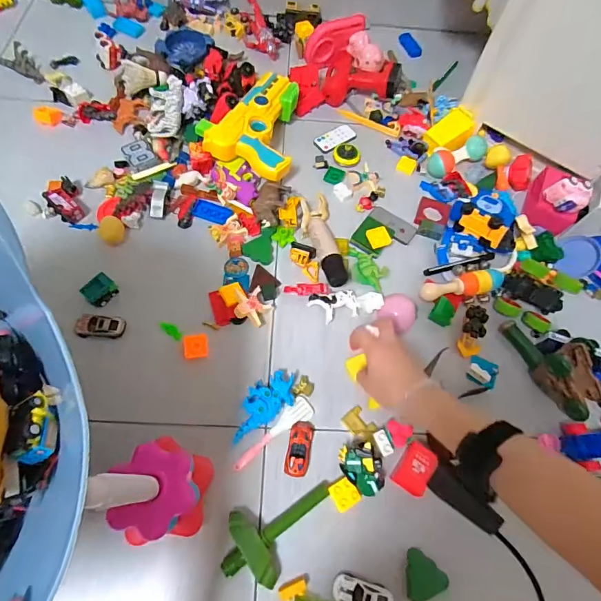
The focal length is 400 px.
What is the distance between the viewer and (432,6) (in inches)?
36.83

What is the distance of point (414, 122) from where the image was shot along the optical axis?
77.5cm

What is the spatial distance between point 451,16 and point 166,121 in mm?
747

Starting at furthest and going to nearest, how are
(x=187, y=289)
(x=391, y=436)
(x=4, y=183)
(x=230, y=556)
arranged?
(x=4, y=183) → (x=187, y=289) → (x=391, y=436) → (x=230, y=556)

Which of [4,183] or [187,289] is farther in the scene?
[4,183]

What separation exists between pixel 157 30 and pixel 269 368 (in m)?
0.85

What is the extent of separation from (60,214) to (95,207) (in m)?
0.05

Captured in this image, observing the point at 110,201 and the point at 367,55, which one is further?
the point at 367,55

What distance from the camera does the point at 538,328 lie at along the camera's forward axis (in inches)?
24.34

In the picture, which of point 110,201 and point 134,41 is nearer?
point 110,201

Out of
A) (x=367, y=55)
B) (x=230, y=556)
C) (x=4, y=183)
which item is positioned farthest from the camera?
(x=367, y=55)

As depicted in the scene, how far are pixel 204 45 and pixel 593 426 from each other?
38.85 inches

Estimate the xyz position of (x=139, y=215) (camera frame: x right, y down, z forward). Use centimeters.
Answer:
(-27.1, -14.4, 66.6)

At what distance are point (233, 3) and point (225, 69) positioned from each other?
256 millimetres

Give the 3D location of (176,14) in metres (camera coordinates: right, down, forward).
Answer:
(-0.290, -0.670, 0.927)

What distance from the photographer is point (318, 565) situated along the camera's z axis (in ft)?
1.60

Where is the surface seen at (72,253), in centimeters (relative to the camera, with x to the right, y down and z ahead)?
(-36.3, -7.4, 62.9)

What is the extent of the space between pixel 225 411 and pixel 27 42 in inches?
37.16

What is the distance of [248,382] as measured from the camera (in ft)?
1.87

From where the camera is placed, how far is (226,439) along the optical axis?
1.753ft

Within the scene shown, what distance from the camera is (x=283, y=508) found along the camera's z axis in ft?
1.66

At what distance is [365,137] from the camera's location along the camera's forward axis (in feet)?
2.63

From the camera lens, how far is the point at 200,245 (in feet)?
2.15
